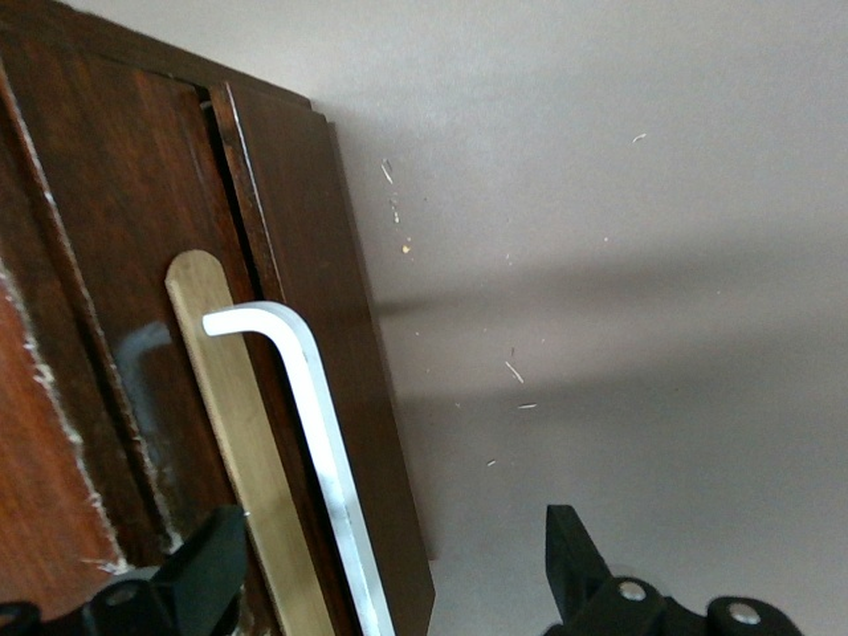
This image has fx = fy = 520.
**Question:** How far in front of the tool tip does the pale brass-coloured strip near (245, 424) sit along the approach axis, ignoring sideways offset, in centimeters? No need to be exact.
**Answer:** 2 centimeters

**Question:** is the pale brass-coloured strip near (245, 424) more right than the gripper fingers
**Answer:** no

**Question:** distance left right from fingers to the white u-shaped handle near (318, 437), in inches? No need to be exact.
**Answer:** 1 inch to the left

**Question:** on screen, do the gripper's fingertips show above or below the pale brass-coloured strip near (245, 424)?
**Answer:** below

